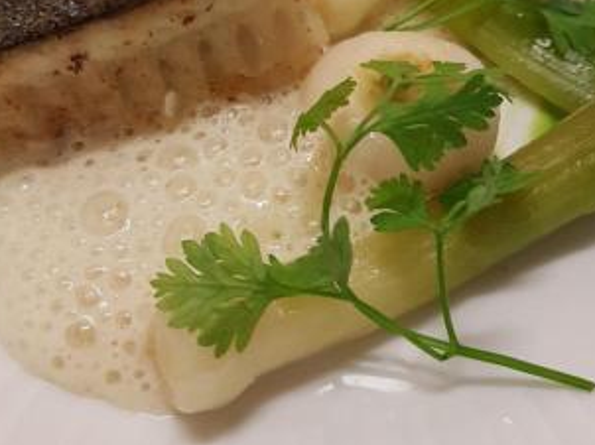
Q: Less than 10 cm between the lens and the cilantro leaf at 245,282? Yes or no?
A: no
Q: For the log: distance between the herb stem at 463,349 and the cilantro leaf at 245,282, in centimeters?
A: 3.1 cm
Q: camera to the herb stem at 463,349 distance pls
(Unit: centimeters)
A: 18.5 cm
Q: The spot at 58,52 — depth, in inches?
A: 8.1 in
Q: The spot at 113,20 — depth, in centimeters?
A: 20.4 cm
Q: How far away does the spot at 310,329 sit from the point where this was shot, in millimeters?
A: 189 mm
